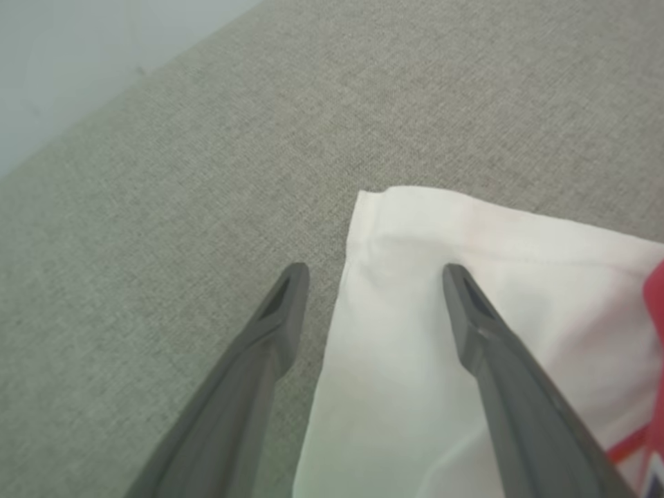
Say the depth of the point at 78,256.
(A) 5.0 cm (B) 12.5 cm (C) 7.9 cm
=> B
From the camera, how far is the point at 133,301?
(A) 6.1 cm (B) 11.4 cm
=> B
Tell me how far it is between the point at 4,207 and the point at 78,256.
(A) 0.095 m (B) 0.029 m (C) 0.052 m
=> C
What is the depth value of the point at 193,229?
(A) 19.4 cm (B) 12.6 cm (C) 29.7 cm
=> B
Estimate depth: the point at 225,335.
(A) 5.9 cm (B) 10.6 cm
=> B
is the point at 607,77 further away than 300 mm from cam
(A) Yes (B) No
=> B
